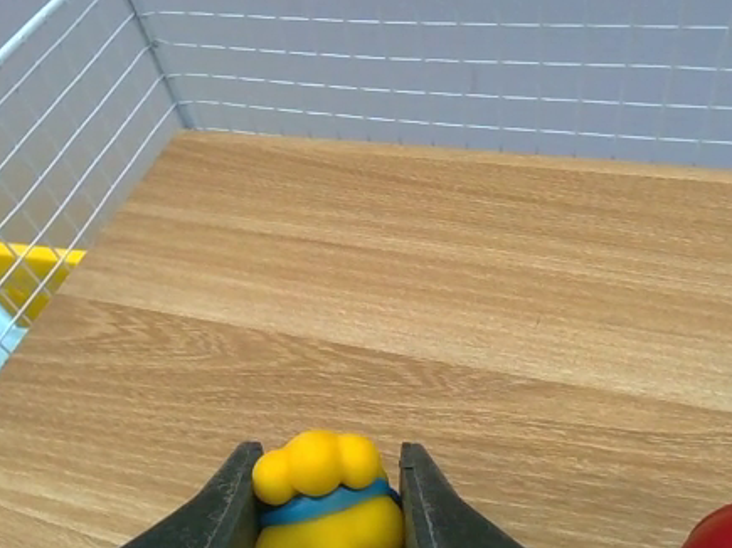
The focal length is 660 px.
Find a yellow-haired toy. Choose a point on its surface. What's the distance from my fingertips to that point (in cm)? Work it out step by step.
Where the fingertips would meet: pixel (335, 460), depth ≈ 14.9 cm
Yellow-haired toy: pixel (330, 538), depth ≈ 11.0 cm
Forward = object depth - fingertip depth = 11.0 - 14.9 = -3.9 cm
Right of the fingertips ≈ 0.1 cm
Down from the fingertips ≈ 0.8 cm
Total distance = √(forward² + right² + down²) = √((-3.9)² + 0.1² + 0.8²) = 4.0 cm
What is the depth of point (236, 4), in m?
0.231
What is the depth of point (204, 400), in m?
0.196
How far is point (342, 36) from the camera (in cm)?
22.7
